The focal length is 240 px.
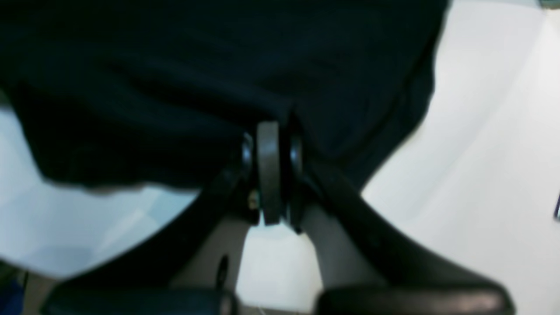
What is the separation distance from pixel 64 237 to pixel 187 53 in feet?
0.498

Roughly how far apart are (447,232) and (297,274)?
15.7cm

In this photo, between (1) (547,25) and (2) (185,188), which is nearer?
(2) (185,188)

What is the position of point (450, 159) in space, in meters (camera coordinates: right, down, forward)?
(0.161, 0.001, 0.225)

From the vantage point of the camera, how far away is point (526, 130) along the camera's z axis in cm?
24.2

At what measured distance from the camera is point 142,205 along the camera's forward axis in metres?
0.170

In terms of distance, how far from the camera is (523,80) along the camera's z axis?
0.232m

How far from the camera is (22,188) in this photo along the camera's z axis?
153 millimetres

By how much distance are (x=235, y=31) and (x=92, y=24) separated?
0.085 m

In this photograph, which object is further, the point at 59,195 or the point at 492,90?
the point at 492,90

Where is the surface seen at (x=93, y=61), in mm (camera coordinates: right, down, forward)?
(-112, -57, 141)

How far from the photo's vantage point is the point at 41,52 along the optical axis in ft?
0.444

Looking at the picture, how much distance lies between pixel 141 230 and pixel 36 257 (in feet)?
0.226

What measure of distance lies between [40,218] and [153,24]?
148 millimetres

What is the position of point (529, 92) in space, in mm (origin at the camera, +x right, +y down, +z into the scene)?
(249, -66, 236)

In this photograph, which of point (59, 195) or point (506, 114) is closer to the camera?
point (59, 195)

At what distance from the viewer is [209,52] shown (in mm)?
158

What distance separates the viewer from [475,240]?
24.8 centimetres

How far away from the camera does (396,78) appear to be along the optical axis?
186 millimetres

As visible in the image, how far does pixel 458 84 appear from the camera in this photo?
0.707 feet

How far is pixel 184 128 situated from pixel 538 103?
33.9 centimetres
